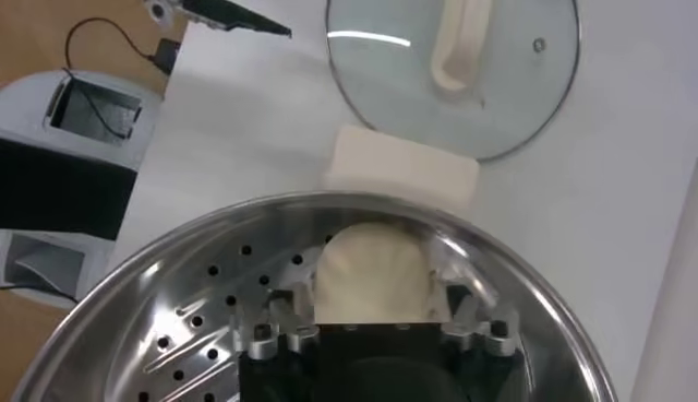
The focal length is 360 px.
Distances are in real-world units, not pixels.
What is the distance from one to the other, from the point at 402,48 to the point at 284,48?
0.411 ft

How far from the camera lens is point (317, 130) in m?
0.38

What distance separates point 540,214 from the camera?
1.289ft

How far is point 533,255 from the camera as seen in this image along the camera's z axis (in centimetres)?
39.3

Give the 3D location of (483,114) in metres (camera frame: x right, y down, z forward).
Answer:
(0.141, -0.100, 0.384)

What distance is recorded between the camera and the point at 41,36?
1036 millimetres

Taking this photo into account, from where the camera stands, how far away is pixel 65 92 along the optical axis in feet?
2.77

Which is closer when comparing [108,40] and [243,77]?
[243,77]

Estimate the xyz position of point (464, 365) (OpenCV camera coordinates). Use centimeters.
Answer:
(4.5, 6.3, 14.3)

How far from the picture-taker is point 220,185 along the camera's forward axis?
0.37m

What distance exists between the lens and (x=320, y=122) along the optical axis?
37.9cm

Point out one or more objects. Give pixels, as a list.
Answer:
- baozi (370, 272)

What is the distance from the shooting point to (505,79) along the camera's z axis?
0.38 m

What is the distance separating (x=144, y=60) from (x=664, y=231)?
1258 mm

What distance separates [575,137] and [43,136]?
105.3cm

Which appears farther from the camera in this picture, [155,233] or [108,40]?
[108,40]

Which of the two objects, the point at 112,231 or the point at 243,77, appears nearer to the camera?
the point at 243,77

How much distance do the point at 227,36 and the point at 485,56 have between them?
0.28 metres
